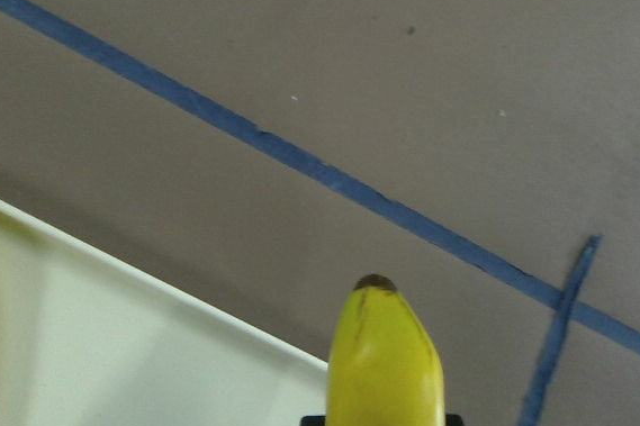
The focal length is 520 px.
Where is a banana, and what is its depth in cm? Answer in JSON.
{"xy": [385, 381], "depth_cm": 14.0}
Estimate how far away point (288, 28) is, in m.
0.248
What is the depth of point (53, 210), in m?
0.214
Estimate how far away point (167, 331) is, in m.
0.212
